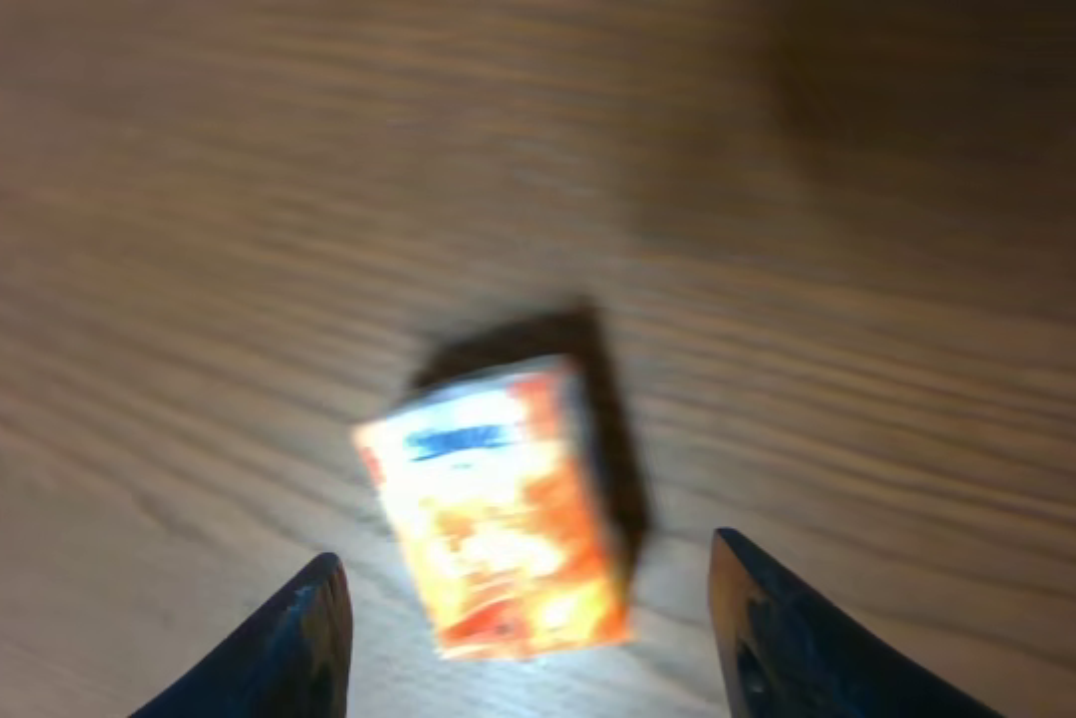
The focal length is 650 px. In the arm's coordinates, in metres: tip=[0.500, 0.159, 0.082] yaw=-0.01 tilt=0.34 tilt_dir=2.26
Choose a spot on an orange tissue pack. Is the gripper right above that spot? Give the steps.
Orange tissue pack: pixel (477, 455)
Spot straight below the gripper: (564, 463)
Error right in the picture ≈ -0.020 m
Error up in the picture ≈ 0.001 m
Picture right, in the arm's axes = (cos(yaw), sin(yaw)) = (cos(-0.01), sin(-0.01)) = (1.000, -0.010)
Picture up, in the arm's axes = (-sin(yaw), cos(yaw)) = (0.010, 1.000)
Move = error right × picture right + error up × picture up = -0.020 × (1.000, -0.010) + 0.001 × (0.010, 1.000) = (-0.020, 0.001) m
Target = tip + move = (0.500, 0.159) + (-0.020, 0.001) = (0.480, 0.160) m
Length of the move = √((-0.020)² + 0.001²) = 0.02002 m
Lined up (within 0.02 m)? 0.02002 ≥ 0.02, so no
